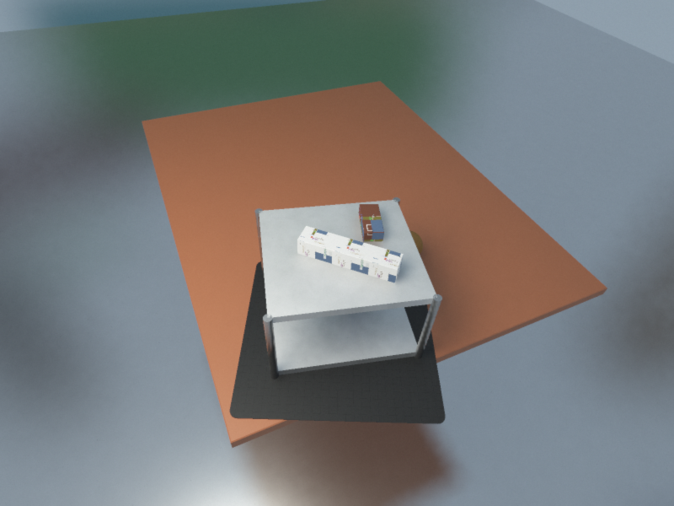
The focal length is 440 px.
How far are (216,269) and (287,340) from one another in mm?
293

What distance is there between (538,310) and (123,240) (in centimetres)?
197.5

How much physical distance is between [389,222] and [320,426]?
991mm

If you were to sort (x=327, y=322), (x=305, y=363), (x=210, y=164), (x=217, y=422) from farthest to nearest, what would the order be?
(x=217, y=422), (x=210, y=164), (x=327, y=322), (x=305, y=363)

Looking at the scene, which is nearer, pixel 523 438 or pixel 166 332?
pixel 523 438

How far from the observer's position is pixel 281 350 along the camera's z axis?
3.060 ft

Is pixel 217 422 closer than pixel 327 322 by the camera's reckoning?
No

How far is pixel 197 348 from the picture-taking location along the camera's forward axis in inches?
71.67

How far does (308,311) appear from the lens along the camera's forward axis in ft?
2.543

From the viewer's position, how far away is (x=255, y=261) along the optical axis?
113.1 cm

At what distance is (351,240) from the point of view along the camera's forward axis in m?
0.848

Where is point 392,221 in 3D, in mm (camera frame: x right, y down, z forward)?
(120, -69, 950)

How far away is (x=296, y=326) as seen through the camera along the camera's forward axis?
97.6 cm

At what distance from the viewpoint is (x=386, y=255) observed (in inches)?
32.48

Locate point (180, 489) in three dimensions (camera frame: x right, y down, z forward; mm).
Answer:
(-519, 785, 1454)

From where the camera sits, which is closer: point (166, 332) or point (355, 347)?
point (355, 347)

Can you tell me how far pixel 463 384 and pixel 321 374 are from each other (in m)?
1.038

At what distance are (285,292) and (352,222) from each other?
0.235 m

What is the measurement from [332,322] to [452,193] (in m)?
0.627

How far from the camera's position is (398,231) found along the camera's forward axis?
0.928 meters

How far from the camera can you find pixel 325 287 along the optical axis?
81.4 cm

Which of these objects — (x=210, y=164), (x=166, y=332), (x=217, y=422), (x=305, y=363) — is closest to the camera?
(x=305, y=363)

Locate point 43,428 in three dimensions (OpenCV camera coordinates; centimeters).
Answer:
(-105.4, 63.0, 157.0)
